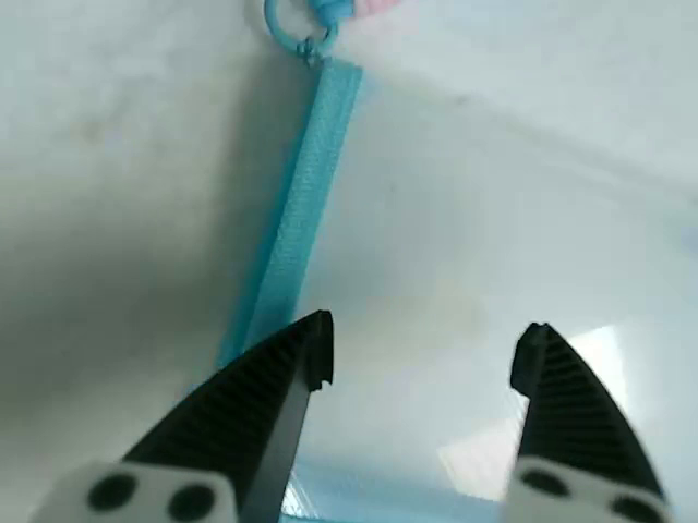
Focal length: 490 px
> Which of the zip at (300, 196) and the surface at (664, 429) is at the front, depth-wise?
The zip at (300, 196).
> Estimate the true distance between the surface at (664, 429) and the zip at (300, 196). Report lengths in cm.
16 cm.
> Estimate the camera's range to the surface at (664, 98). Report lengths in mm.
192 mm.
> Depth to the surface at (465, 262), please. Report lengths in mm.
163 mm.
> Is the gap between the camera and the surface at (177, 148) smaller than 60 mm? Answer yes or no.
No.
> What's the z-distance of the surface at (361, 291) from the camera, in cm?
15 cm.
